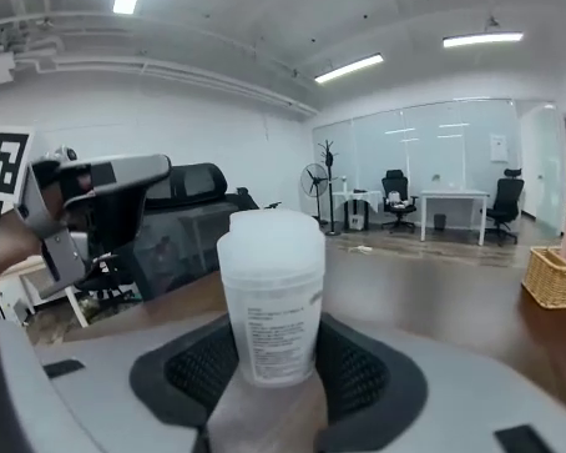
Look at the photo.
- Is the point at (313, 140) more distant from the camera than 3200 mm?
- yes
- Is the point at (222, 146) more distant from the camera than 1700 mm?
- yes
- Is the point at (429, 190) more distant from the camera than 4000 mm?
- no
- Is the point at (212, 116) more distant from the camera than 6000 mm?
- no
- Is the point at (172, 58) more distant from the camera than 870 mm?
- yes
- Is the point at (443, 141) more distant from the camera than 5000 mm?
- no
